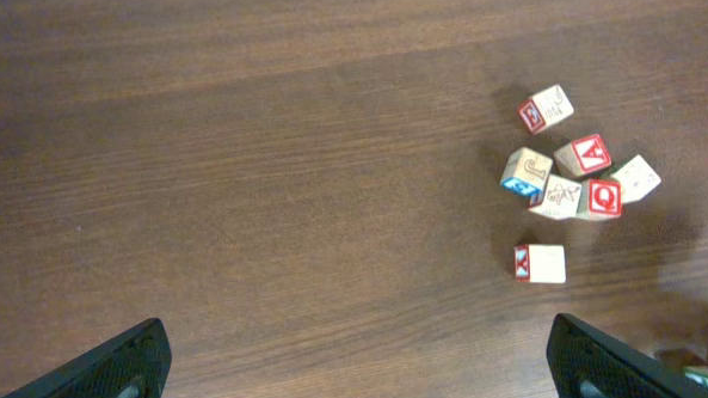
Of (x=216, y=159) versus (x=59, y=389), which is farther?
(x=216, y=159)

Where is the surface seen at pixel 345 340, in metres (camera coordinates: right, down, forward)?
(-0.007, 0.122, 0.335)

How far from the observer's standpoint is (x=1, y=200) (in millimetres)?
353

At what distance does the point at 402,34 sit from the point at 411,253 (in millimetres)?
222

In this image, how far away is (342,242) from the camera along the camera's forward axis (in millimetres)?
352

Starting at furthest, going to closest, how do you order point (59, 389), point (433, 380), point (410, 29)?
point (410, 29) > point (433, 380) > point (59, 389)

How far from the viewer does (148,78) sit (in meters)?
0.379

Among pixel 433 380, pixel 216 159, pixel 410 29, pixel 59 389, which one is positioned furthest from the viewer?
pixel 410 29

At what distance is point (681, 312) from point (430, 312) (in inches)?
9.21

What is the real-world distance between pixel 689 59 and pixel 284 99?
425mm

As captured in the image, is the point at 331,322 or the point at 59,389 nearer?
the point at 59,389

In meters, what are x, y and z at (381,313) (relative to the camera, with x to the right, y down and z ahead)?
(0.024, 0.101, 0.341)

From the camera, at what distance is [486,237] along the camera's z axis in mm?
356

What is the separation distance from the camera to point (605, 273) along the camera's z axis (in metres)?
0.352

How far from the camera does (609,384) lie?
0.072m

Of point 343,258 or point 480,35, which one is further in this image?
point 480,35

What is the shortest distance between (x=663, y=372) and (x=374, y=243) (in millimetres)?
287

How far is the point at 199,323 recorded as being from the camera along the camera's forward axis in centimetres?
33.5

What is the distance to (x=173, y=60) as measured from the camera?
1.258 ft

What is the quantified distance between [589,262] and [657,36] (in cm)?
25.8

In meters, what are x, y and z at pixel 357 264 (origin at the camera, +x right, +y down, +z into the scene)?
(0.003, 0.059, 0.348)

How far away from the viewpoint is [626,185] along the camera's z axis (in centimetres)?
33.9

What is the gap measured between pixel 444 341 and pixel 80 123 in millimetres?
392
